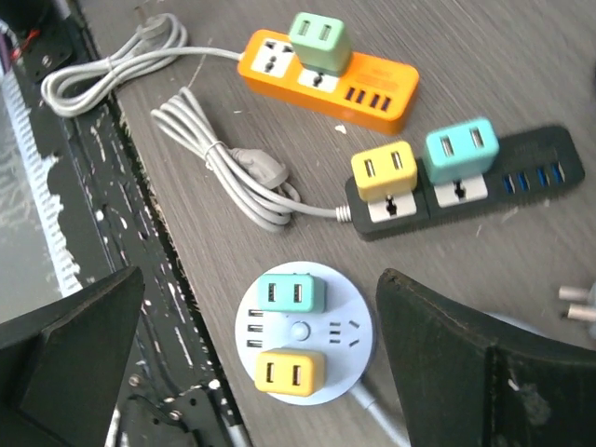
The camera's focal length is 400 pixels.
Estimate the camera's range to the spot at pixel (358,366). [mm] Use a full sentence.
From the viewpoint of this photo, the spot at pixel (358,366) is 293 mm away.
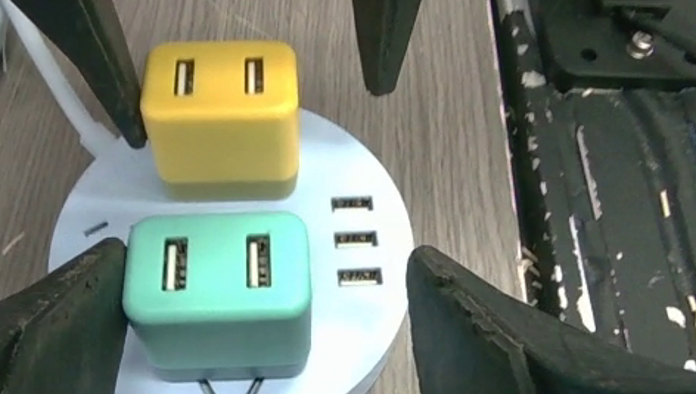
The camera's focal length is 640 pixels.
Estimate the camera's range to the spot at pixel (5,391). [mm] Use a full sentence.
From the viewpoint of this photo, the spot at pixel (5,391) is 77 mm away.
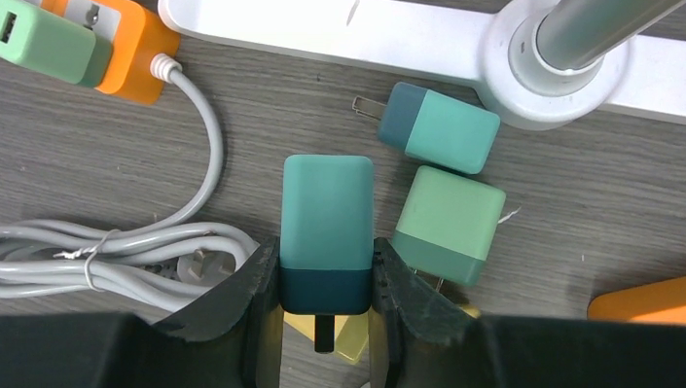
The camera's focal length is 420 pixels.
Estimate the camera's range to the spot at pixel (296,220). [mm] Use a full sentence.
From the viewpoint of this photo, the spot at pixel (296,220) is 115 mm away.
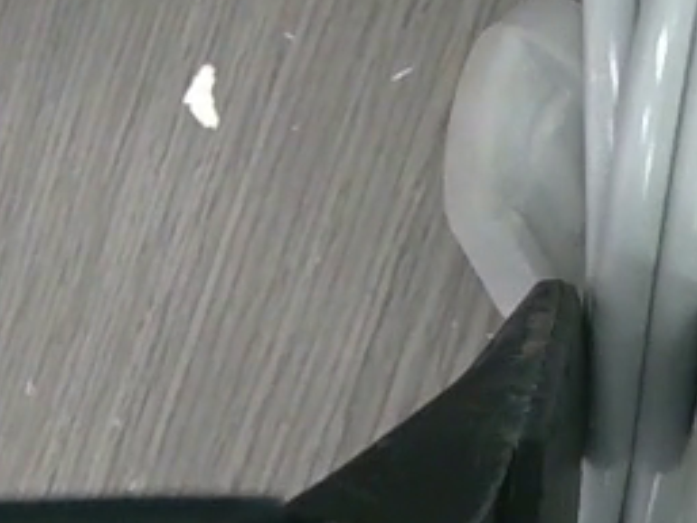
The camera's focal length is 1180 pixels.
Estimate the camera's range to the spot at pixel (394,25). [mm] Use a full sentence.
From the viewpoint of this photo, the spot at pixel (394,25) is 195 mm away.
